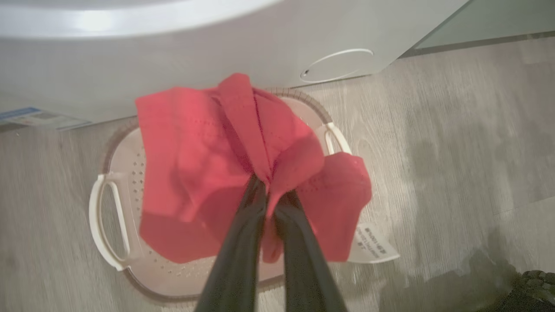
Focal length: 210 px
Tell me how far into the scene point (86, 108) sits, measured from the camera.
A. 18.0 cm
B. 49.4 cm
C. 29.8 cm
Answer: C.
Tell me how far into the scene point (485, 241) sits, measured from the camera.
A. 44.4 cm
B. 84.2 cm
C. 23.4 cm
Answer: A.
Tell me how far into the scene point (426, 242) sits, measured from the camera.
A. 6.7 cm
B. 12.6 cm
C. 43.7 cm
D. 23.4 cm
Answer: C.
Tell me how far into the scene point (374, 63) sits, measured from the camera.
A. 36.3 cm
B. 16.8 cm
Answer: A.
Tell me how far into the scene point (462, 117) sits, measured from the camera.
A. 71.2 cm
B. 110.9 cm
C. 172.7 cm
D. 45.7 cm
Answer: D.
